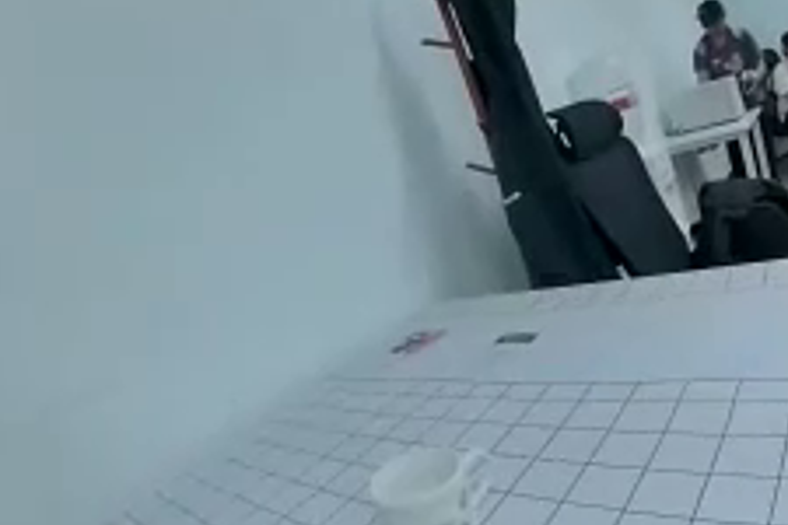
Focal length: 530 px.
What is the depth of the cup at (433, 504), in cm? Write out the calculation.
Actual size ~ 10.4 cm
Edges: (372, 504), (478, 504)
Apparent size = 478 - 372 = 106 px
Distance from the camera = focal length * actual size / apparent size = 530 * 10.4 / 106 = 52.0 cm
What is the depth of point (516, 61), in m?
1.38
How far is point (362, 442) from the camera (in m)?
0.82
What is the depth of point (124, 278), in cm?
95.3
